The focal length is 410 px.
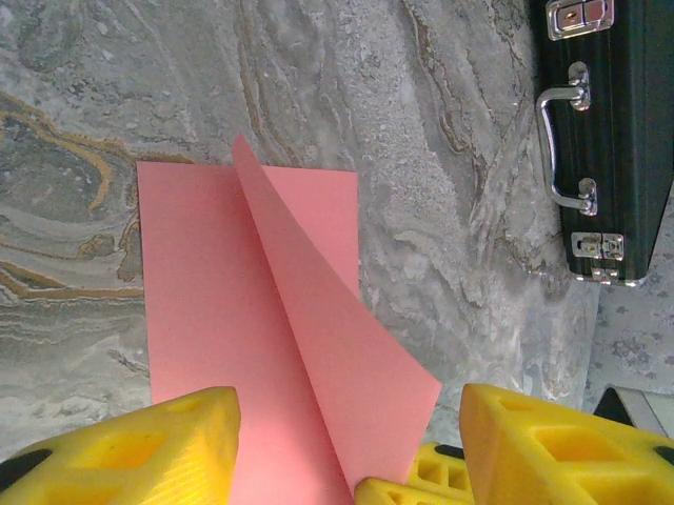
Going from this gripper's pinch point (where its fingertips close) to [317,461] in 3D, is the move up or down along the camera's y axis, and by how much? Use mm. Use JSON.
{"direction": "down", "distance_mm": 57}

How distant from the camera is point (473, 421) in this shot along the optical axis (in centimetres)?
8.4

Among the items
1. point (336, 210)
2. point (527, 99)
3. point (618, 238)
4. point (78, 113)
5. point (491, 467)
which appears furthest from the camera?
point (618, 238)

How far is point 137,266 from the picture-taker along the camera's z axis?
4.95 inches

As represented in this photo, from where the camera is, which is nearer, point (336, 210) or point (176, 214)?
point (176, 214)

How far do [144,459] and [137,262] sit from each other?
6.9 cm

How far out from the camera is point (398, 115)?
0.208 m

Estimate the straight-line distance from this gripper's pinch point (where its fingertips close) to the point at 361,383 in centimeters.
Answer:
4.8

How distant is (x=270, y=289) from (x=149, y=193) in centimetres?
5.5

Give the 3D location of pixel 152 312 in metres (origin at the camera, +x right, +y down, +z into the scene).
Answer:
(-0.060, 0.019, 0.130)

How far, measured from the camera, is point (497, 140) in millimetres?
291

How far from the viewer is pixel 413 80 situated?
214 millimetres

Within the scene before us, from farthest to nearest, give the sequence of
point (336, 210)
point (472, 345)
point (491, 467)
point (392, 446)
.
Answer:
point (472, 345) > point (336, 210) > point (392, 446) > point (491, 467)

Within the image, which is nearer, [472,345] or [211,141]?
[211,141]

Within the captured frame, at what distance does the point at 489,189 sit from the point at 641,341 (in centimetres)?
47.9

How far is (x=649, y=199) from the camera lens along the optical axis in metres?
0.347

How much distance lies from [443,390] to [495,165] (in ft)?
0.524

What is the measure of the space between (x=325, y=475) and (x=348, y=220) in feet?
0.378

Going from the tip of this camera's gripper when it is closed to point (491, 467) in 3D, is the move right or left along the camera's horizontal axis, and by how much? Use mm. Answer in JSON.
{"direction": "right", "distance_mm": 26}

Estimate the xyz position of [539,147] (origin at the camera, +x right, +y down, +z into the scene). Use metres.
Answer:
(0.168, -0.090, 0.349)

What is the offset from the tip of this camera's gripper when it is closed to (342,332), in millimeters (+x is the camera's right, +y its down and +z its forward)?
(-1, -10, 39)

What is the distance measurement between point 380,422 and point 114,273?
102 mm

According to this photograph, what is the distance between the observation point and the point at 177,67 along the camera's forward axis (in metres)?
0.128

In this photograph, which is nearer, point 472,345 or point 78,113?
point 78,113

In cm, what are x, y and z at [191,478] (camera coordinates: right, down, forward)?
(-2.5, 3.7, 6.7)

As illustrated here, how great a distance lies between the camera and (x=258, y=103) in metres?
0.150

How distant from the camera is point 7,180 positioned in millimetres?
101
